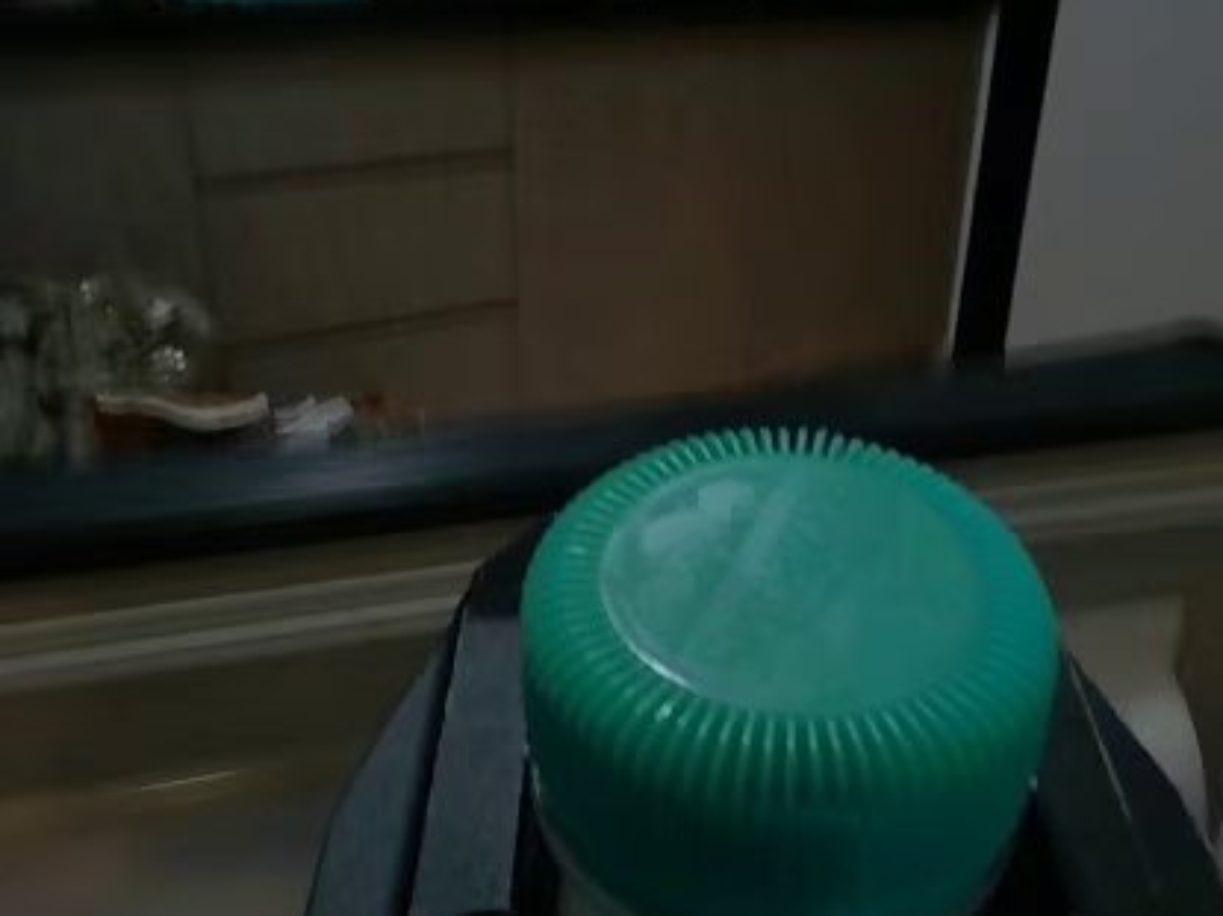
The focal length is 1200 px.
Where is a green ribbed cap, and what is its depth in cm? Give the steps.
Pixel: (794, 643)
Edge pixels: (526, 693), (1050, 693)
Span in pixels = 1050 - 526 = 524 px
True span ~ 2.9 cm
Distance from the camera = focal length * true span / span in pixels = 1200 * 2.9 / 524 = 6.6 cm
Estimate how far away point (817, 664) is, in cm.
6.3
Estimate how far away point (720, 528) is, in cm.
7.0
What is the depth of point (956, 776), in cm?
6.1
